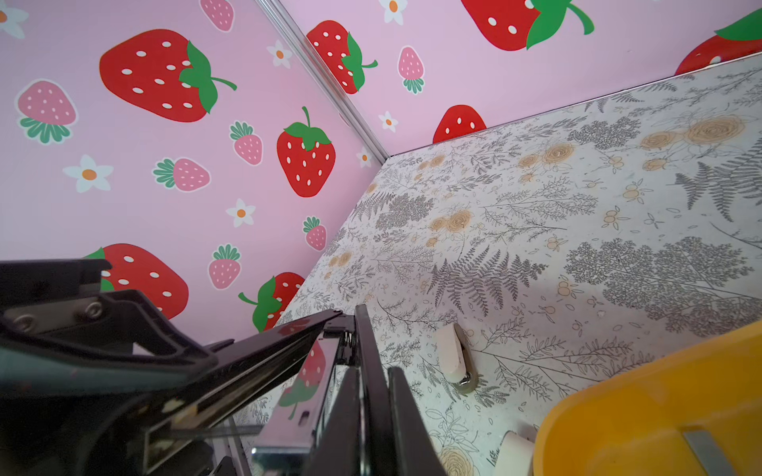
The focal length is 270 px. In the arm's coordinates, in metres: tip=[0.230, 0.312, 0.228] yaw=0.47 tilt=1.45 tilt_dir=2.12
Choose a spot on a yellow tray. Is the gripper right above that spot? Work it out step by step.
Yellow tray: pixel (615, 428)
Where the gripper would land: (373, 383)
Error right in the picture ~ 0.067 m
Error up in the picture ~ 0.028 m, after correcting for the viewing angle (in raw pixels, the point is below the landing spot)
Picture right, in the arm's axes = (cos(yaw), sin(yaw)) = (cos(0.47), sin(0.47)) = (0.892, 0.453)
Picture up, in the arm's axes = (-sin(yaw), cos(yaw)) = (-0.453, 0.892)
Move = error right * picture right + error up * picture up = 0.067 * (0.892, 0.453) + 0.028 * (-0.453, 0.892) = (0.047, 0.055) m
Target = tip + move = (0.230, 0.312) + (0.047, 0.055) = (0.277, 0.367) m
Distance to move = sqrt(0.047**2 + 0.055**2) = 0.072 m
Lined up (within 0.02 m)? 0.072 >= 0.02, so no
